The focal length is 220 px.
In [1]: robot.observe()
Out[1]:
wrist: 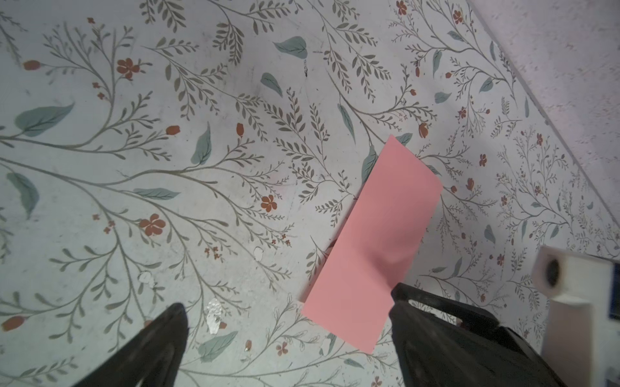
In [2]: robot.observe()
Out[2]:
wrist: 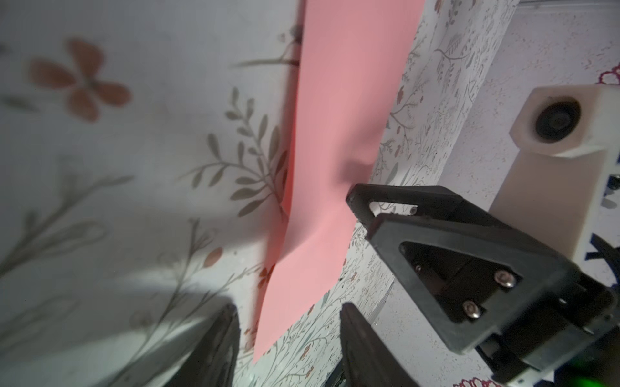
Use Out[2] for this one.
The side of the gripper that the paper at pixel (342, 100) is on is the right.
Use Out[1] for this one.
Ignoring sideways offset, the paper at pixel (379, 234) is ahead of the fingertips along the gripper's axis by 12.9 cm.
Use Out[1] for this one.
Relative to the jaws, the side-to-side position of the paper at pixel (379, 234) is 9.8 cm to the right.
